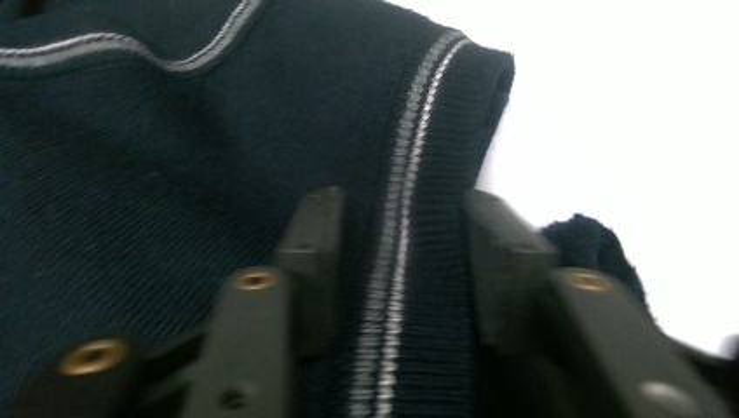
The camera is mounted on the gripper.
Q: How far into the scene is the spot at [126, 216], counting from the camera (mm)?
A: 101 millimetres
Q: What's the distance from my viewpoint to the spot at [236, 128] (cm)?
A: 13.1 centimetres
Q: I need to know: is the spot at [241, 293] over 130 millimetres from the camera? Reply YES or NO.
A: NO
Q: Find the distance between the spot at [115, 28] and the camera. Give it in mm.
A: 160 millimetres
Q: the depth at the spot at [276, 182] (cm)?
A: 11.5 centimetres
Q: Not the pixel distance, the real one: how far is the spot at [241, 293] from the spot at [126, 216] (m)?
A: 0.057 metres
